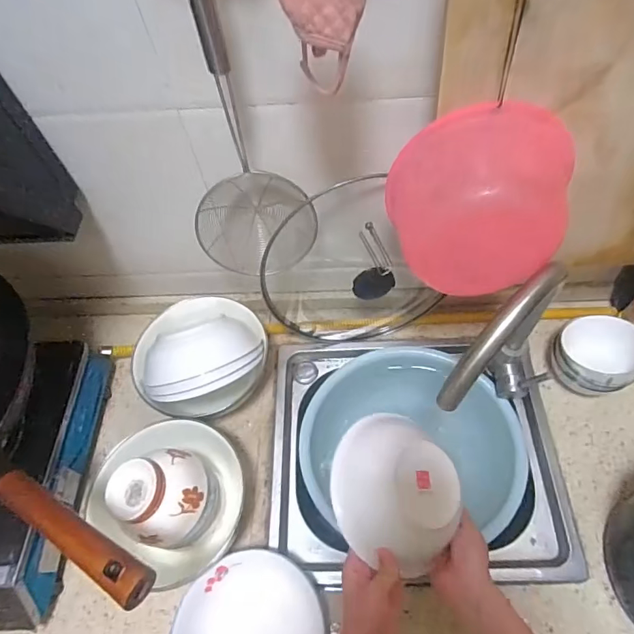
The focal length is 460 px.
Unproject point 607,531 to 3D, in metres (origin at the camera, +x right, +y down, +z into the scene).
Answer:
(0.388, 0.287, 0.601)

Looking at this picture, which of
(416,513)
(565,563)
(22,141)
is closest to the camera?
(416,513)

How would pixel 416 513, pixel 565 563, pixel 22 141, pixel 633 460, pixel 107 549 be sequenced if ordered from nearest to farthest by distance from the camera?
1. pixel 107 549
2. pixel 416 513
3. pixel 22 141
4. pixel 565 563
5. pixel 633 460

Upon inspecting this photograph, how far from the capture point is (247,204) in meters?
0.636

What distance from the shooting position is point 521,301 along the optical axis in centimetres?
41.5

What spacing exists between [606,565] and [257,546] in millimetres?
460

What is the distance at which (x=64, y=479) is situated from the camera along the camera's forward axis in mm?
646

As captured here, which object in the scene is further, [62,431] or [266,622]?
[62,431]

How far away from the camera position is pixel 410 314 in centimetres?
78.2

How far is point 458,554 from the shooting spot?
470 millimetres

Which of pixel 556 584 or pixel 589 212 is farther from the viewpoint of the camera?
pixel 556 584

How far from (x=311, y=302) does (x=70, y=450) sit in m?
0.440

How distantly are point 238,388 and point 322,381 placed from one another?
0.463ft

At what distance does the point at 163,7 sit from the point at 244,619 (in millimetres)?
693

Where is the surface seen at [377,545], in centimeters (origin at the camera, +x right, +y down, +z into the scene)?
(6.3, 23.3, 46.4)

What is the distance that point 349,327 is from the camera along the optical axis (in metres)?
0.797

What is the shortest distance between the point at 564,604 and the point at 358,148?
62.2cm

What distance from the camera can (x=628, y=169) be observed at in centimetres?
47.2

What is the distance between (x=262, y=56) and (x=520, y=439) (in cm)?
62.2

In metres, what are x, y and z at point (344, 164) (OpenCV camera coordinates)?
(0.036, -0.190, 0.568)

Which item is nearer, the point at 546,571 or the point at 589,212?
the point at 589,212

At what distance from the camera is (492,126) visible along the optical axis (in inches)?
16.21

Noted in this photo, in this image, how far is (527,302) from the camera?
41.5 centimetres
